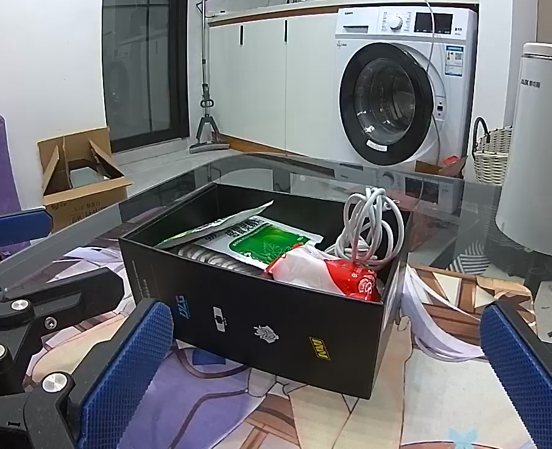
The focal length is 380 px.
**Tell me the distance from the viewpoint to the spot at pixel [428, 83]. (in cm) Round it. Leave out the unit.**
111

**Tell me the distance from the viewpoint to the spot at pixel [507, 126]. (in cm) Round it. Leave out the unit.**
111

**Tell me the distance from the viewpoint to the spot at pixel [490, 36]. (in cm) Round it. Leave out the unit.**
101

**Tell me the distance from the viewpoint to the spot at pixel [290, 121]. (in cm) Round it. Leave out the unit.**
195

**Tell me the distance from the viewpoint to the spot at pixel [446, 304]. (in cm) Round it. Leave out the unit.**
27

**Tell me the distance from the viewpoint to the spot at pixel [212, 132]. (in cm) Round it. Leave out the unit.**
247

